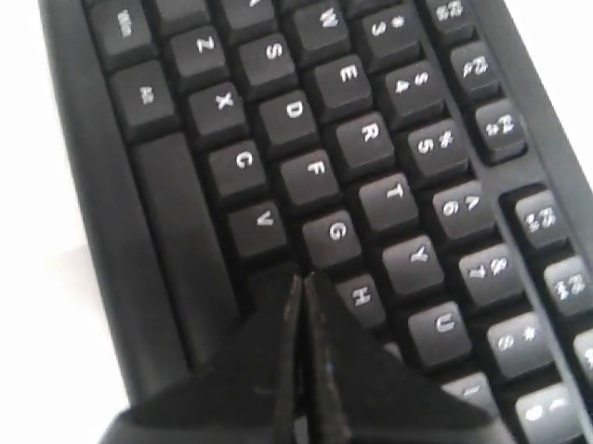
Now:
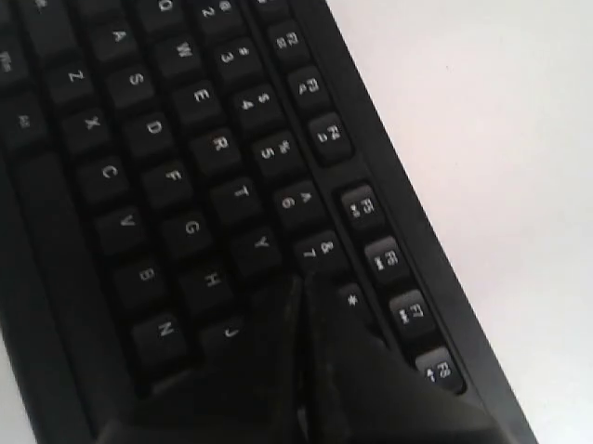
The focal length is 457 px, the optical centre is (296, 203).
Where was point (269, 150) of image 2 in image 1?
[427, 143]
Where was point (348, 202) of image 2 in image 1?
[523, 211]
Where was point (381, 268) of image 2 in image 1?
[564, 297]
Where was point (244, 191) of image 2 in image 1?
[399, 191]
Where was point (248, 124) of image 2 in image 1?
[403, 110]
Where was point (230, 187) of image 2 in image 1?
[382, 185]
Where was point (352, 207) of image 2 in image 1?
[530, 218]
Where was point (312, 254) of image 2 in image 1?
[480, 272]
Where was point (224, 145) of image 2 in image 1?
[374, 134]
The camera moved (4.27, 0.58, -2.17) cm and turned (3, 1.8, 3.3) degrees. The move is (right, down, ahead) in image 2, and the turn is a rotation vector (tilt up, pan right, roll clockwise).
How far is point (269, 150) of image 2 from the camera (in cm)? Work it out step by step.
In image 1: (427, 143)
Lens distortion: small
With the camera's turn undone = (427, 143) rotated by (-3, -1.8, -3.3) degrees = (408, 161)
Parallax in x = 408 - 269 = 139 px
Pixels from centre = 408 - 296 = 112 px
Depth = (focal length * move right - pixels from centre * move ahead) / parallax = (457 * 4.27 - 112 * (-2.17)) / 139 = (1951.39 - (-243.04)) / 139 = 2194.43 / 139 = 15.8 cm
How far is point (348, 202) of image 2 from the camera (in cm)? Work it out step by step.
In image 1: (523, 211)
Lens distortion: small
With the camera's turn undone = (523, 211) rotated by (-3, -1.8, -3.3) degrees = (506, 222)
Parallax in x = 506 - 348 = 158 px
Pixels from centre = 506 - 296 = 210 px
Depth = (focal length * move right - pixels from centre * move ahead) / parallax = (457 * 4.27 - 210 * (-2.17)) / 158 = (1951.39 - (-455.7)) / 158 = 2407.09 / 158 = 15.2 cm
